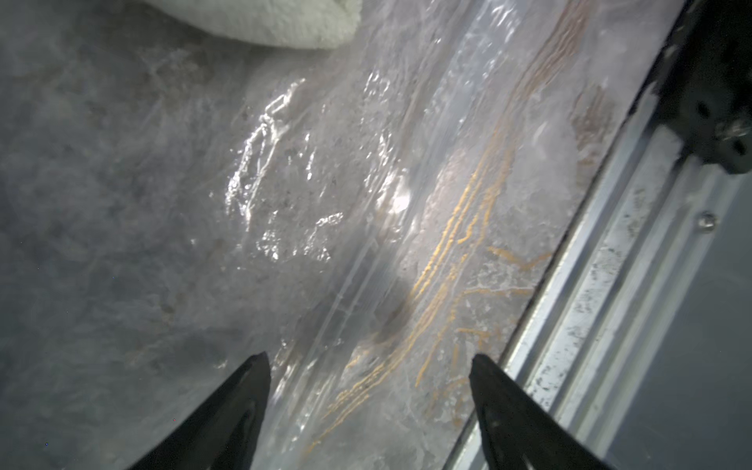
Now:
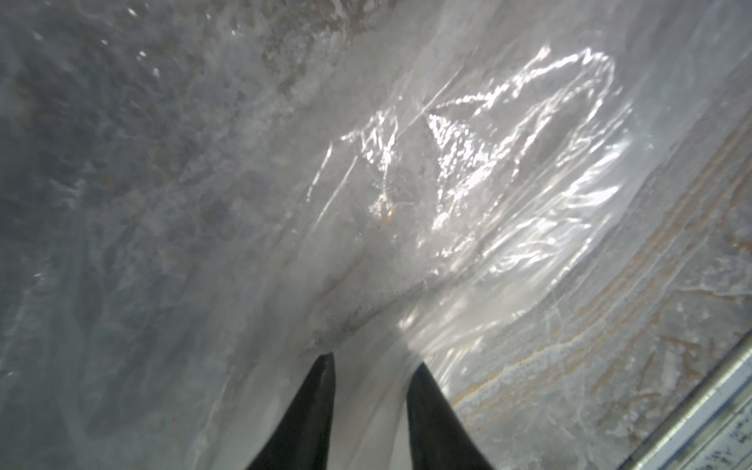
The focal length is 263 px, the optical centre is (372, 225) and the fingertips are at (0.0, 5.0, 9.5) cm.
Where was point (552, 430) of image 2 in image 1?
[389, 426]
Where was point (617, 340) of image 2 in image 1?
[426, 336]
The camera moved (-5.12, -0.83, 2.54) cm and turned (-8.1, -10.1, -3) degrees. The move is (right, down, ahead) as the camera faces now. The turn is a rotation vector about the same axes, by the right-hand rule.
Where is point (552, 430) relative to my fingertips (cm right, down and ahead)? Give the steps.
Match in image 1: (389, 426)
Lens distortion: small
Corrected for the turn = (389, 426) rotated by (8.1, 10.1, 3) degrees = (424, 378)
Shift in x = 424 - 552 = -128 px
Pixels from centre = 424 - 372 = 52 px
Depth = (focal length × move right - pixels from centre × move ahead) / shift = (263 × (-5.12) - 52 × 2.54) / (-128) = (-1346.56 - 132.08) / (-128) = -1478.64 / (-128) = 11.6 cm
Right of the camera ≈ 8.0 cm
Down from the camera ≈ 8.5 cm
From the fingertips = (right, down, depth) - fingertips = (8.0, 8.5, 11.6) - (0.0, 5.0, 9.5) = (8.0, 3.5, 2.1) cm
Between the fingers? no
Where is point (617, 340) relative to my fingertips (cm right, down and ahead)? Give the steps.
Match in image 1: (426, 336)
Lens distortion: small
Corrected for the turn = (426, 336) rotated by (8.1, 10.1, 3) degrees = (468, 303)
Shift in x = 468 - 617 = -149 px
Pixels from centre = 468 - 372 = 96 px
Depth = (focal length × move right - pixels from centre × move ahead) / shift = (263 × (-5.12) - 96 × 2.54) / (-149) = (-1346.56 - 243.84) / (-149) = -1590.4 / (-149) = 10.7 cm
Right of the camera ≈ 10.0 cm
Down from the camera ≈ 4.4 cm
From the fingertips = (right, down, depth) - fingertips = (10.0, 4.4, 10.7) - (0.0, 5.0, 9.5) = (10.0, -0.6, 1.2) cm
Between the fingers? no
